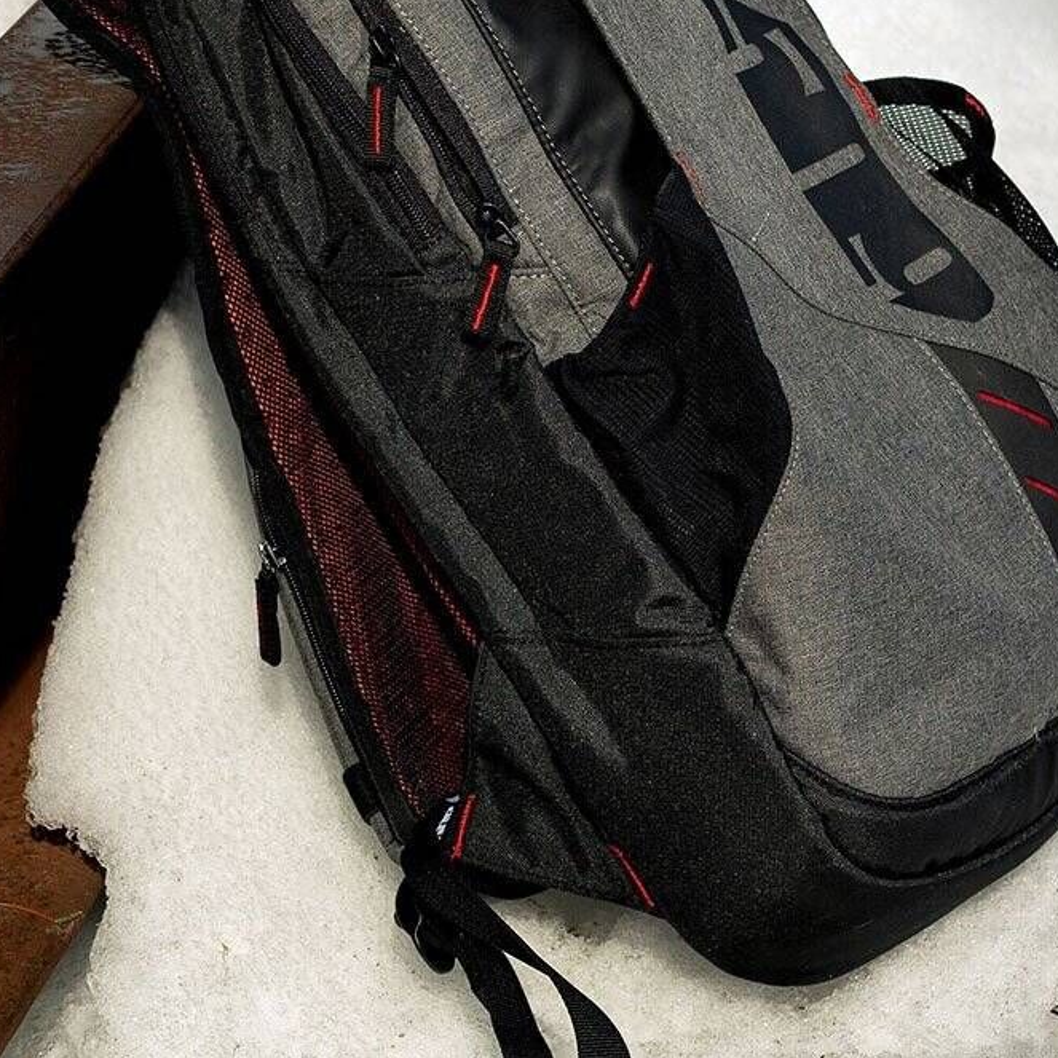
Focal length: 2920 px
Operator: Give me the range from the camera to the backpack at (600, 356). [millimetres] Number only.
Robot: 982
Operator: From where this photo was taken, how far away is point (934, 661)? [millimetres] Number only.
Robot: 975
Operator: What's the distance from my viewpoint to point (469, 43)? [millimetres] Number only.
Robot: 1013
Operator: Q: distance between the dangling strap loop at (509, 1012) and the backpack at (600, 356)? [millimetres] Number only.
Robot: 223
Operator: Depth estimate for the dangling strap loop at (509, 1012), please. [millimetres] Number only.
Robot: 981
